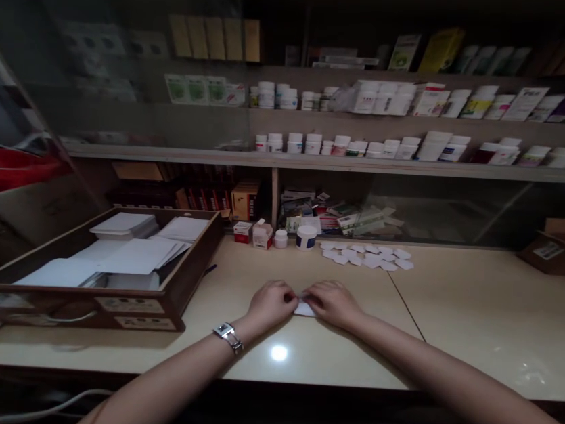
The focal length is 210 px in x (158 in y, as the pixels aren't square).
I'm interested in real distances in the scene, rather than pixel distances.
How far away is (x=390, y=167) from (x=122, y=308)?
614mm

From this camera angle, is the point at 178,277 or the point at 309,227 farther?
the point at 309,227

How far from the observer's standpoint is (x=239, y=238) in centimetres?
61.3

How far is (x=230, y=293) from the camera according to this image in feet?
1.473

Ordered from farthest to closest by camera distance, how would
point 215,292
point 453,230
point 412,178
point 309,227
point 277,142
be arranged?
1. point 412,178
2. point 453,230
3. point 309,227
4. point 277,142
5. point 215,292

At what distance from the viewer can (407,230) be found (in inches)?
26.38

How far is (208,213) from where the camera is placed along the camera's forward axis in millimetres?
608

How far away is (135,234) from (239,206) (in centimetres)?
29.5

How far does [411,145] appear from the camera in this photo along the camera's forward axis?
491 mm

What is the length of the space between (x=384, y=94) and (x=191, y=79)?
421mm

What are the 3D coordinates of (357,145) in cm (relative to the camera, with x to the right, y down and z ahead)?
(17.6, -20.5, 50.9)

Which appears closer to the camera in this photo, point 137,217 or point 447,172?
point 447,172

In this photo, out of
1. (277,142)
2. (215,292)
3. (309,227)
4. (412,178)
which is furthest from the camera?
(412,178)

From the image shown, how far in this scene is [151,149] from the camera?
19.81 inches

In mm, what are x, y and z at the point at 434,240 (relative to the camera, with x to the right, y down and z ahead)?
(478, 118, 657)

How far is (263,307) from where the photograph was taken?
0.369 metres

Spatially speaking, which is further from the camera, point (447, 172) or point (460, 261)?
point (460, 261)

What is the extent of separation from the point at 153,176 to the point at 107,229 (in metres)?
0.237

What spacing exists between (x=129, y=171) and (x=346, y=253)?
2.310ft

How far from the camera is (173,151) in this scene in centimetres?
50.6

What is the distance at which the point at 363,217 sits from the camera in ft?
2.031

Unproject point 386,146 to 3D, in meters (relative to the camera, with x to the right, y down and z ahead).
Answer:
(0.242, -0.200, 0.503)

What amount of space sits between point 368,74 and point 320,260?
0.614m
